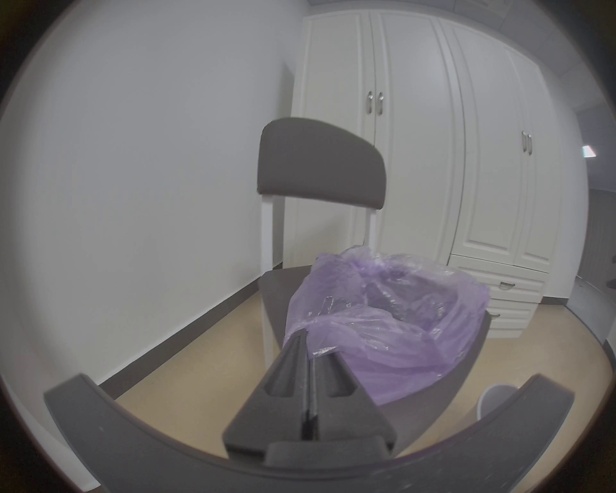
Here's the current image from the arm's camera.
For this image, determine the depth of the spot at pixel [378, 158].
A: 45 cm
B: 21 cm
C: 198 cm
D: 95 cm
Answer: A: 45 cm
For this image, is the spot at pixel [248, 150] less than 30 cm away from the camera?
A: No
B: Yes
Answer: A: No
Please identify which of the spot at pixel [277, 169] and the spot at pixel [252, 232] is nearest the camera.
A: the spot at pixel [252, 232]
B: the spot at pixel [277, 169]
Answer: B: the spot at pixel [277, 169]
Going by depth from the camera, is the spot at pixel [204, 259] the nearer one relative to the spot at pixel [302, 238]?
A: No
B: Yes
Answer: B: Yes
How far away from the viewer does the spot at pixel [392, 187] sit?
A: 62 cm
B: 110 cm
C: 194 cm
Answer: A: 62 cm
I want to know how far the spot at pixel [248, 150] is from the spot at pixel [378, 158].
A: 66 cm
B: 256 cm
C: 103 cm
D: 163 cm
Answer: A: 66 cm
